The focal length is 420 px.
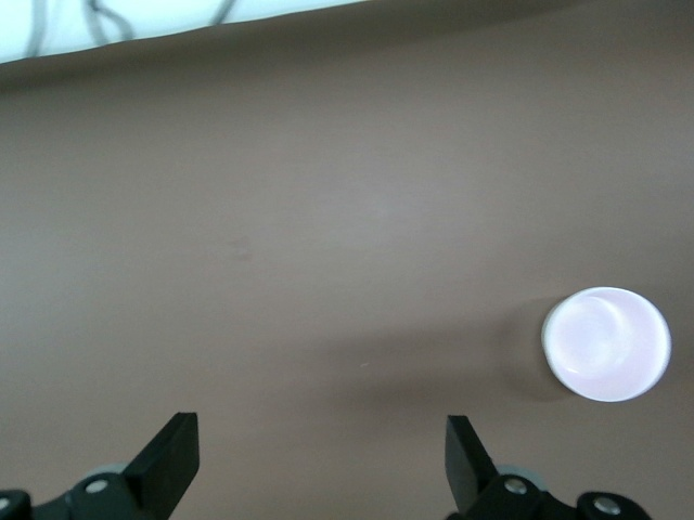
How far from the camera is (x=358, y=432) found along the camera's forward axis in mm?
507

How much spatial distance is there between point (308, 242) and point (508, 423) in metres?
0.318

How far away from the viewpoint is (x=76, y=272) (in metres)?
0.538

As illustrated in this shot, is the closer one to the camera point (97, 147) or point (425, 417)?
point (425, 417)

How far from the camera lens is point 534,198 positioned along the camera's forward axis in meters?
0.482

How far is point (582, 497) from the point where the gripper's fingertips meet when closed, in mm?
93

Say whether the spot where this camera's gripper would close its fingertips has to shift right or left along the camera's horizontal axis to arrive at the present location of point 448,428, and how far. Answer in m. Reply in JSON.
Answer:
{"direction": "right", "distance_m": 0.044}

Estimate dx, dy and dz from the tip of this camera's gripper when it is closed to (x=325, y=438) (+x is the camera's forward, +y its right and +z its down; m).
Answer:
(0.346, -0.020, 0.149)

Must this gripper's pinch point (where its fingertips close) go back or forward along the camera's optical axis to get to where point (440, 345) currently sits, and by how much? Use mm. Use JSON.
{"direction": "forward", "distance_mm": 331}

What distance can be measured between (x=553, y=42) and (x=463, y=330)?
348 mm

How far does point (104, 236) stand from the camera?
1.750 feet

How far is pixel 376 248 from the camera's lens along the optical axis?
500mm

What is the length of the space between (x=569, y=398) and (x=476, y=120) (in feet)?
1.113

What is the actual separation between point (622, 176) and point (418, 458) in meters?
0.405

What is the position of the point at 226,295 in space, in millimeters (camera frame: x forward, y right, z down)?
(519, -154, 38)

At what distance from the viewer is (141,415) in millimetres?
533

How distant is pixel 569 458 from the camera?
1.586ft

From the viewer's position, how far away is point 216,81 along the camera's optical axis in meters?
0.517

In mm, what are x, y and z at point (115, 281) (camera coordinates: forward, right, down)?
(533, -300, 21)

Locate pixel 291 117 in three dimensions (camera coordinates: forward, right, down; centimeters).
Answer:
(50.8, -7.2, -17.9)

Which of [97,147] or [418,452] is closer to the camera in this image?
[418,452]

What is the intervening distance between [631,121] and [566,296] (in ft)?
0.689

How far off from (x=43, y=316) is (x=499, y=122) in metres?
0.621

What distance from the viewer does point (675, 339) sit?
0.470m
